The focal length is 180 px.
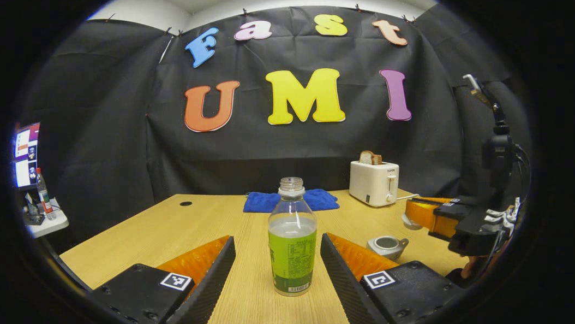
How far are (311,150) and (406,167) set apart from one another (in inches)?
19.67

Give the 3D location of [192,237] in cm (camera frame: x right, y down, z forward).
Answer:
(-22.8, 21.0, 33.6)

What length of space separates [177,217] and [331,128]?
2.282ft

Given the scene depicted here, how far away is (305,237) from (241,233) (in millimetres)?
291

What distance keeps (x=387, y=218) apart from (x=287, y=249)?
395mm

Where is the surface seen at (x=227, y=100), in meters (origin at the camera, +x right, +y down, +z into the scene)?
(-0.260, -0.310, 0.687)

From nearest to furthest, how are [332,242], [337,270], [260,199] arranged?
[337,270] < [332,242] < [260,199]

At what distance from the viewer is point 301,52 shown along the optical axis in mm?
672

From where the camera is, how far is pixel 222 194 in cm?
71.9

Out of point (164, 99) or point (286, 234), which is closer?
point (286, 234)

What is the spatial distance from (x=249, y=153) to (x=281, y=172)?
159mm

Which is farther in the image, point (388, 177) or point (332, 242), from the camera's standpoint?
point (388, 177)

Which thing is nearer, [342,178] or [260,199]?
[260,199]

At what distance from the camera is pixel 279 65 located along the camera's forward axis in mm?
677

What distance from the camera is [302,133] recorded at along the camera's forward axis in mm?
699

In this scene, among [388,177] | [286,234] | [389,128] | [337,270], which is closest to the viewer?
[337,270]

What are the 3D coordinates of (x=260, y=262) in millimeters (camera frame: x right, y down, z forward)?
(-48, 215, 272)

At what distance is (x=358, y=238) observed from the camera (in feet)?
1.106

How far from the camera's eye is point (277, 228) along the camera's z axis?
163mm

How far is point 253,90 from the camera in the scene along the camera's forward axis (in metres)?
0.684

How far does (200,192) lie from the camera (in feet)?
2.356

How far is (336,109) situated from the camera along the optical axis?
695 millimetres

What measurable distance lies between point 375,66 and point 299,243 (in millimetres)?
924
